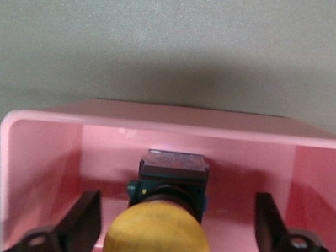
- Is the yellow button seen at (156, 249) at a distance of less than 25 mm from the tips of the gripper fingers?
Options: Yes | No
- No
